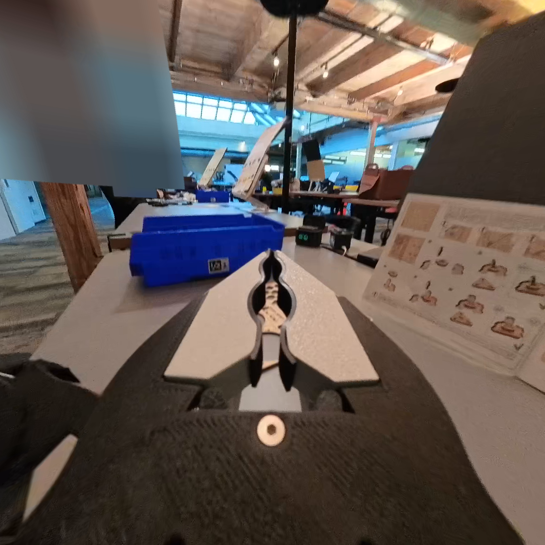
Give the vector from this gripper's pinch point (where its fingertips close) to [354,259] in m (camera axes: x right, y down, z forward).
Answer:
(0.218, -0.020, 0.452)

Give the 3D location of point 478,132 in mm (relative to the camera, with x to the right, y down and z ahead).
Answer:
(288, -197, 320)

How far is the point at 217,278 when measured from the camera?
464 mm

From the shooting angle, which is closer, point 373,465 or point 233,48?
point 373,465

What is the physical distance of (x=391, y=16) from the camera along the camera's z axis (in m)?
3.259

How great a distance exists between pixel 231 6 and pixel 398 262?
5022mm

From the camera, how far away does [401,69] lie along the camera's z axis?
15.440 feet

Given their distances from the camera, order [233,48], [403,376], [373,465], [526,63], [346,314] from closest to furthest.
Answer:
[373,465]
[403,376]
[346,314]
[526,63]
[233,48]

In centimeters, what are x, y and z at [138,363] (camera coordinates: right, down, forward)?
(-4.0, 2.7, 6.8)

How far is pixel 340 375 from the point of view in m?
0.065

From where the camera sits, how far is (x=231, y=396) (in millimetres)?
72

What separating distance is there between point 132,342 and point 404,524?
30.9 cm

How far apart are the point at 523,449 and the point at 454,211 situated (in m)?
0.239

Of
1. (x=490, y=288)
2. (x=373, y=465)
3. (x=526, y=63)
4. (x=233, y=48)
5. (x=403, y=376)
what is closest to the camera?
(x=373, y=465)

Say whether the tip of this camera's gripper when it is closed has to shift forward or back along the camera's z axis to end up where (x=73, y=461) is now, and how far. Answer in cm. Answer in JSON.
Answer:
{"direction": "back", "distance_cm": 10.5}

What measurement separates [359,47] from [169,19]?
127.09 inches

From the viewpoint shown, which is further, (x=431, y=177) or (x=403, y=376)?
(x=431, y=177)

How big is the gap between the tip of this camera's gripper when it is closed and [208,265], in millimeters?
315

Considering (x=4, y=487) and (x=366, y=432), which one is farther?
(x=4, y=487)

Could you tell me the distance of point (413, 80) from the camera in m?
4.694

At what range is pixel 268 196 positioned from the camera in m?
4.529

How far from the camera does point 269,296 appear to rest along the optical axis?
1.276ft

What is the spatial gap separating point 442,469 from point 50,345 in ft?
1.228

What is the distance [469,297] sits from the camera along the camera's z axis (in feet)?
0.871

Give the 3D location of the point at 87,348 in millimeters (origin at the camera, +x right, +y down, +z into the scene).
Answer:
(-214, 88, 265)

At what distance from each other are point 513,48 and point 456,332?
1.287ft

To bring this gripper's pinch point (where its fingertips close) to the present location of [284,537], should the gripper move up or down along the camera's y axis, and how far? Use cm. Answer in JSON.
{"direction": "down", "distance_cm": 5.7}
